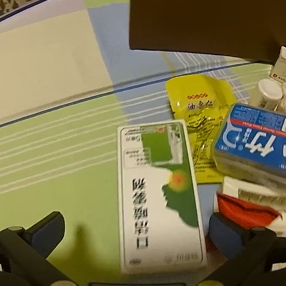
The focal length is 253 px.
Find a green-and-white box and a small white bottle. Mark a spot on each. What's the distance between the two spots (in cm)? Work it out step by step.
Green-and-white box: at (160, 196), depth ≈ 16.8 cm
Small white bottle: at (269, 91), depth ≈ 20.7 cm
Gap in the image plane ≈ 13.8 cm
Depth gap = 20.7 − 16.8 = 3.9 cm
Straight-line distance = √(gap in the image plane² + depth gap²) = √(13.8² + 3.9²) = 14.3 cm
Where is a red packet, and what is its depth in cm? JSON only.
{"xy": [244, 208], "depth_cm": 14.5}
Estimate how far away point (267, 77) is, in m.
0.28
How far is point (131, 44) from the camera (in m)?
0.28
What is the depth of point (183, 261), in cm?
14.6
